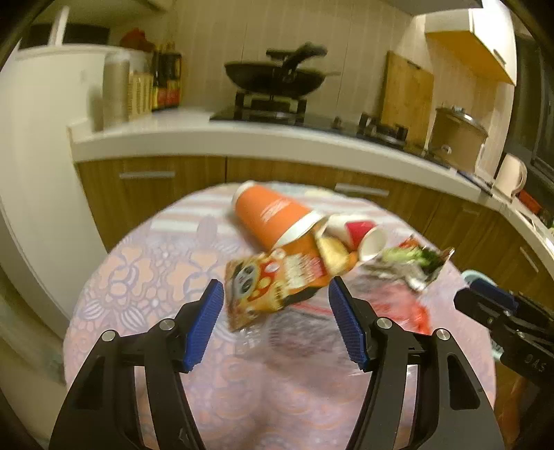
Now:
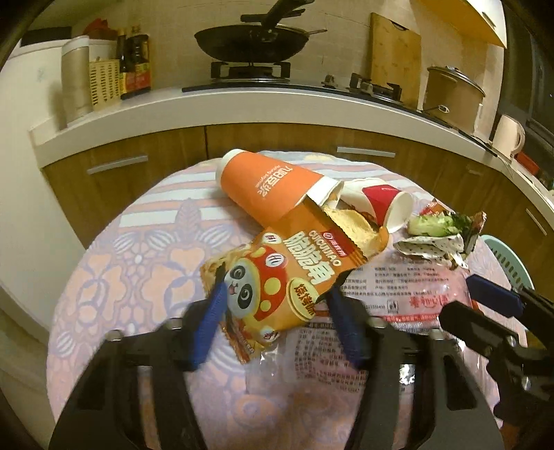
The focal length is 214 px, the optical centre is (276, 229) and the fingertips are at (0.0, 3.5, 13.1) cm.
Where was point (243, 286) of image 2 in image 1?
[248, 279]
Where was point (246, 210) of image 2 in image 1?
[252, 230]
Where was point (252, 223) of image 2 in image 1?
[256, 241]
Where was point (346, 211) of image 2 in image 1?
[329, 240]
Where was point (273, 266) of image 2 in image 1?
[270, 271]
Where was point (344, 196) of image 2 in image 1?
[329, 227]
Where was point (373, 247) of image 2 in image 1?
[343, 269]
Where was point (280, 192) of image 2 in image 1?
[278, 220]
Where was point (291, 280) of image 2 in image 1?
[276, 282]
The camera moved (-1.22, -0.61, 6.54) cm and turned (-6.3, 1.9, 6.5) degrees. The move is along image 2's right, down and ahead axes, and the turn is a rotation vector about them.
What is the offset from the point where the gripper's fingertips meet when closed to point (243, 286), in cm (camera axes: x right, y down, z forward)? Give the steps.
Same point in image 1: (248, 279)
Lens distortion: small
Without the rotation = (248, 279) rotated by (6.3, -1.9, -6.5) degrees = (246, 258)
Disparity in y = 258 - 286 = -28 px
Pixels from centre = 258 - 229 = 29 px
Depth = (focal length × move down - pixels from centre × move ahead) / disparity = (214 × (-0.61) - 29 × 6.54) / (-28) = (-130.54 - 189.66) / (-28) = -320.2 / (-28) = 11.4 cm
Right of the camera = (x - centre x) × depth / focal length = (243 - 276) × 11.4 / 214 = -1.8 cm
Down from the camera = (y - centre y) × depth / focal length = (286 - 229) × 11.4 / 214 = 3.0 cm
From the fingertips = (right, down, depth) - fingertips = (-1.8, 3.0, 11.4) - (0.0, 3.5, 13.1) = (-1.8, -0.5, -1.7) cm
If I closed now, would that point be between the fingertips? yes
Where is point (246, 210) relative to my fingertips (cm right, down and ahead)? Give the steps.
Same point in image 1: (252, 230)
Lens distortion: small
Without the rotation = (252, 230) rotated by (6.3, -1.9, -6.5) degrees = (244, 210)
Disparity in x = 244 - 246 = -2 px, too small to triangulate
Depth ≈ 19.5 cm
Right of the camera = (x - centre x) × depth / focal length = (246 - 276) × 19.5 / 214 = -2.7 cm
Down from the camera = (y - centre y) × depth / focal length = (210 - 229) × 19.5 / 214 = -1.7 cm
From the fingertips = (right, down, depth) - fingertips = (-2.7, -1.7, 19.5) - (0.0, 3.5, 13.1) = (-2.7, -5.2, 6.4) cm
If I closed now, would that point be between the fingertips? no
